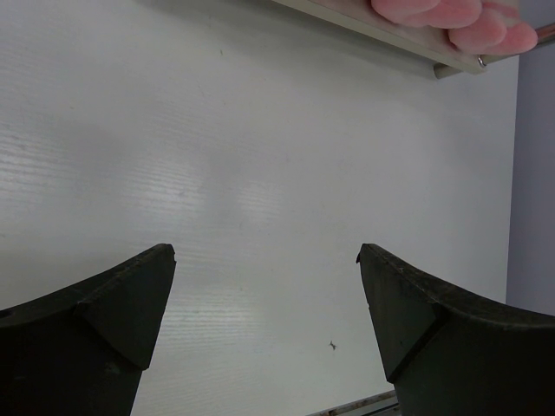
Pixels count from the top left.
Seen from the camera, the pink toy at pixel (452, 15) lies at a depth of 0.299 m.
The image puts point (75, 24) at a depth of 0.226 m.
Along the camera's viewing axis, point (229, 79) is 0.298 m out.
